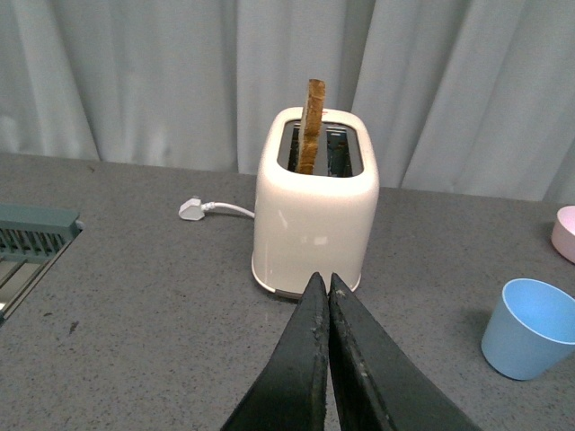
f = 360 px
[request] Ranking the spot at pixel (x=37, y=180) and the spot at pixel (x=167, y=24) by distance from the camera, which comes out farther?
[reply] the spot at pixel (x=37, y=180)
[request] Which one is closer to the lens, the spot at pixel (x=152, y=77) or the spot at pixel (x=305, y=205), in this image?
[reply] the spot at pixel (x=305, y=205)
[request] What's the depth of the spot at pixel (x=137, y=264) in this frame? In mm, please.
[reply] 468 millimeters
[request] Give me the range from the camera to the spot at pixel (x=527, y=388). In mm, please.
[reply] 360 millimeters
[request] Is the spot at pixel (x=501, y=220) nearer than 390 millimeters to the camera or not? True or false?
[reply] false
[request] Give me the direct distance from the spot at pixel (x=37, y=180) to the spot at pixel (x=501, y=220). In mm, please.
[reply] 805 millimeters
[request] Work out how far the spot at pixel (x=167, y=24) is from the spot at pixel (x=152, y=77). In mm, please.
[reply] 90 millimeters
